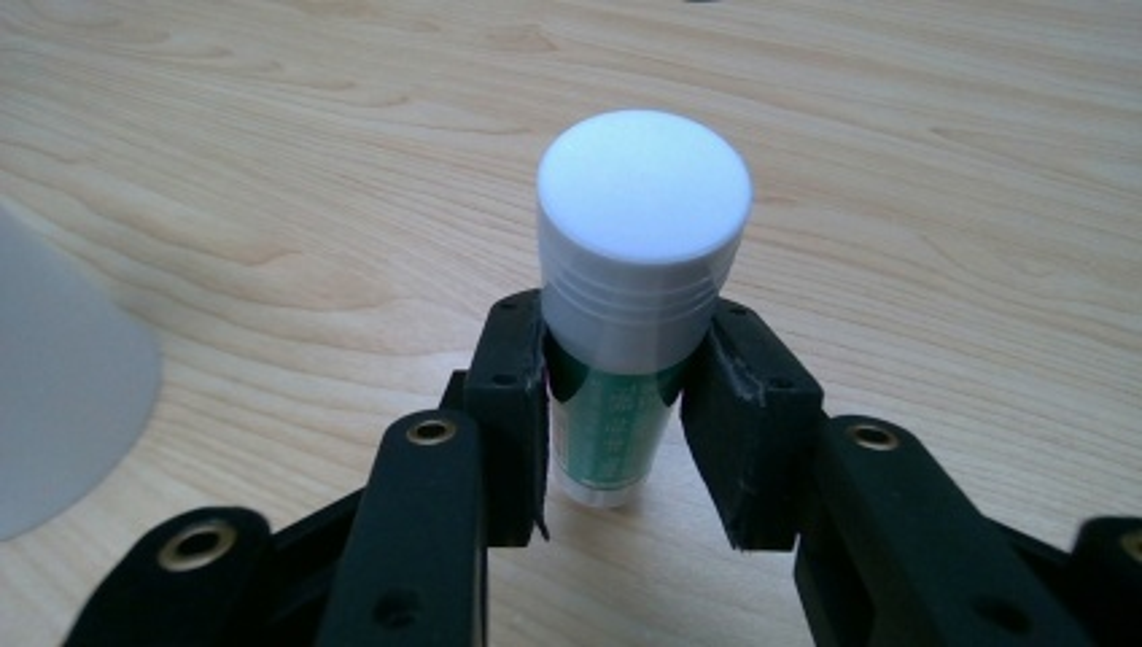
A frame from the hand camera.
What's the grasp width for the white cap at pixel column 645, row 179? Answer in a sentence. I'd say 2.4 cm.
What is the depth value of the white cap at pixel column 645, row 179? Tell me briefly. 7.4 cm.
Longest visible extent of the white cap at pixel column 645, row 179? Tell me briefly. Roughly 3.6 cm.
